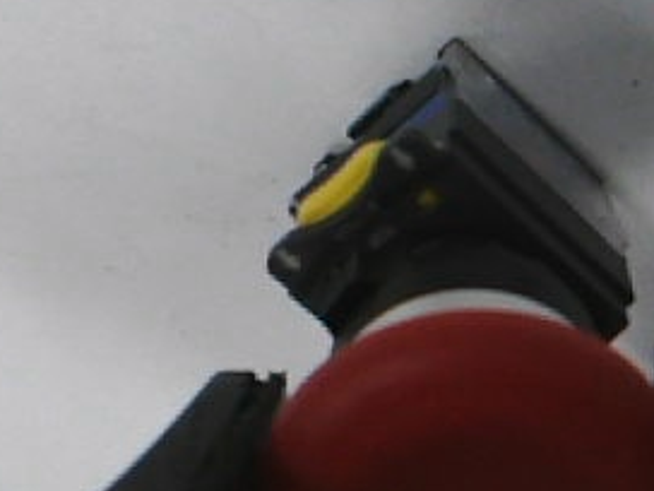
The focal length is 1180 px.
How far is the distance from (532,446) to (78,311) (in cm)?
10.8

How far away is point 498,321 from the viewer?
10.5 centimetres

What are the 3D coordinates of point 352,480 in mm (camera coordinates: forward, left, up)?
(106, -2, -21)

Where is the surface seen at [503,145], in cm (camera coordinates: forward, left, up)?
(14.6, -2.2, 1.2)

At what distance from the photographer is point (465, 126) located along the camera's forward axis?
14.2cm

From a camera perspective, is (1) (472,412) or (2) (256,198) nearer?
(1) (472,412)

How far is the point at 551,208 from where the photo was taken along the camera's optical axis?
144mm

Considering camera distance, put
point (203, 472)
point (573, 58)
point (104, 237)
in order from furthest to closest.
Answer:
point (104, 237) > point (573, 58) > point (203, 472)

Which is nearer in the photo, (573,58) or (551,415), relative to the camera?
(551,415)

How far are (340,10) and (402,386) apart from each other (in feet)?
0.25

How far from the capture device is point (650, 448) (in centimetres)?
10.5

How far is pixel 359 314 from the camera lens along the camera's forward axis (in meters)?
0.14

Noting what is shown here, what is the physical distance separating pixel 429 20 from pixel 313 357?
0.197 ft

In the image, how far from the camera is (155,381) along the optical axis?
7.86 inches

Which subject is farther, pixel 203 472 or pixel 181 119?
pixel 181 119

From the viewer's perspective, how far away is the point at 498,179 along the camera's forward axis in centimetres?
13.9

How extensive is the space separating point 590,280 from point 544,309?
20mm

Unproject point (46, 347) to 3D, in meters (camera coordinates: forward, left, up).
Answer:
(0.199, 0.045, -0.016)

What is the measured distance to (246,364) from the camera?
19.6 centimetres

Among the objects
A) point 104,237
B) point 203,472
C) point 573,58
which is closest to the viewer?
point 203,472

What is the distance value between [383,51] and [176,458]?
0.08 meters

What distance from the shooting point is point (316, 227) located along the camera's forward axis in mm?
139
